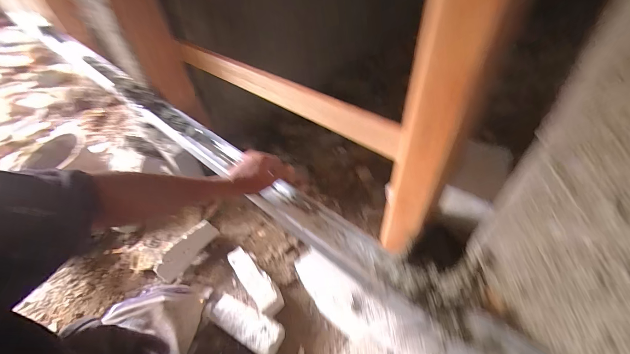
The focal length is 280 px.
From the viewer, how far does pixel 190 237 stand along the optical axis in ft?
2.66

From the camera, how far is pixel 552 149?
0.24m

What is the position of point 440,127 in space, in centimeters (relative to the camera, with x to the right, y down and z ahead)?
(12.5, -5.0, 27.8)

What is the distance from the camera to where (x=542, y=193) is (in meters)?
0.26

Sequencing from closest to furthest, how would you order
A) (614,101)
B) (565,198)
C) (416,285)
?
(614,101) → (565,198) → (416,285)

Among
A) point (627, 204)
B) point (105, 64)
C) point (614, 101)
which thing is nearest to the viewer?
point (614, 101)

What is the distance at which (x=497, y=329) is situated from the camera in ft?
1.28

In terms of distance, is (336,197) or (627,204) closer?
(627,204)

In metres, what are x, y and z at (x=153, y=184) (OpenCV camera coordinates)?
(-0.260, 0.012, 0.449)

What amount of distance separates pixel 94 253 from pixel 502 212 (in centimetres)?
107.5

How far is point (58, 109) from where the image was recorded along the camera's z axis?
4.321 feet

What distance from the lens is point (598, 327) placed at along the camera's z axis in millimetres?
300

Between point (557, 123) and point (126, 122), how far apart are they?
1.49 m

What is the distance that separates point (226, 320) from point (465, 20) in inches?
30.03

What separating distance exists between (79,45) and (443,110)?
1.30 m

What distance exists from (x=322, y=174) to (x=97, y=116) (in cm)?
108.3

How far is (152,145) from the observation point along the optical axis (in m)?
0.91

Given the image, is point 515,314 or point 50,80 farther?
point 50,80

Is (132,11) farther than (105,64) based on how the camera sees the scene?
No

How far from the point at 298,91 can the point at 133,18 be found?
0.58 meters

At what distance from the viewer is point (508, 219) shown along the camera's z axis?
303 millimetres

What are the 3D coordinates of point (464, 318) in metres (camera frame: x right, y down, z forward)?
(0.220, 0.208, 0.411)

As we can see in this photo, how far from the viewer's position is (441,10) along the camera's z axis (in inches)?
8.88
